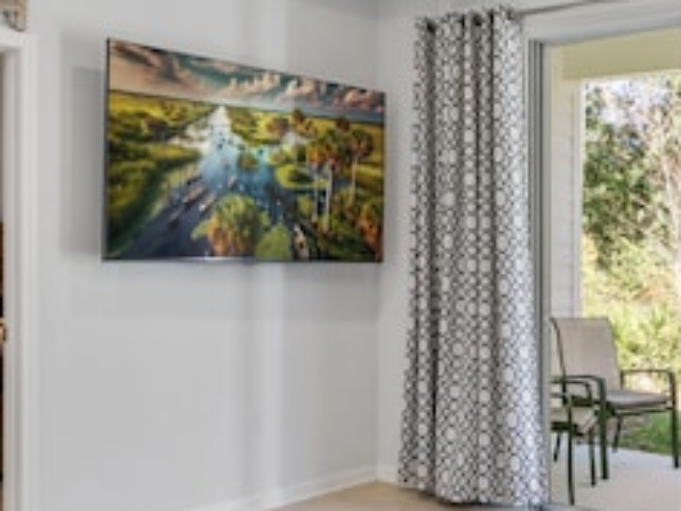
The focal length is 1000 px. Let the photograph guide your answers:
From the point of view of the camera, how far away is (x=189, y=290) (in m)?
4.58

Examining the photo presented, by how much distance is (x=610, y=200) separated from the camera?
178 inches

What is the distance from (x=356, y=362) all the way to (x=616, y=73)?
2.00 metres

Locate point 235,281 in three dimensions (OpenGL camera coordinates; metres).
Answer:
(-0.46, -0.12, -4.75)

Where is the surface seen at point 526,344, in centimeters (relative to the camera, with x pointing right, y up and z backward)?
(89, -43, -470)

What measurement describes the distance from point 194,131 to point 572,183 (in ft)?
5.70

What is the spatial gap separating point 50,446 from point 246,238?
1.17 meters

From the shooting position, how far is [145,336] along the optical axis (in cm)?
443

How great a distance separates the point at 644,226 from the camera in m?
4.40

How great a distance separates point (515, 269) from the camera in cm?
467

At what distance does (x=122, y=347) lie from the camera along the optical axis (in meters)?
4.36

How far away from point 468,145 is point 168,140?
1.39m

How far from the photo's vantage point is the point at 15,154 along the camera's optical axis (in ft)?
13.3

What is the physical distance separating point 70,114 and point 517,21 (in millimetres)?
2024

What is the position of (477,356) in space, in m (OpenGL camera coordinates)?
(0.67, -0.49, -4.78)

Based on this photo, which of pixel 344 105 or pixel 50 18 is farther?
pixel 344 105

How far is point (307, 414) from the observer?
16.7 feet

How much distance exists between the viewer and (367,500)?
497cm

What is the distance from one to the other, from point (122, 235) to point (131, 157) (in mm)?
317
